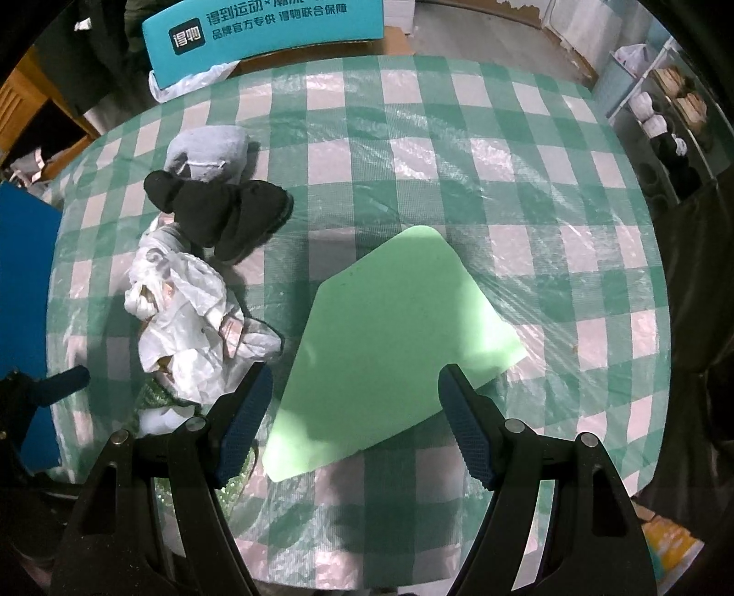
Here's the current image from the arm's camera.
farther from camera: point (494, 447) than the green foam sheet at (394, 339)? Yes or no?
no

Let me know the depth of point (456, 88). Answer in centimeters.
17.4 centimeters from the camera.

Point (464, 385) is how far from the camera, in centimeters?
9.4 centimeters from the camera.

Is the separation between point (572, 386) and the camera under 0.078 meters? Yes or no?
no

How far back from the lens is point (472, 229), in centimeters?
17.0 centimeters from the camera.

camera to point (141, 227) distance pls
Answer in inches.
It's 7.1 inches away.

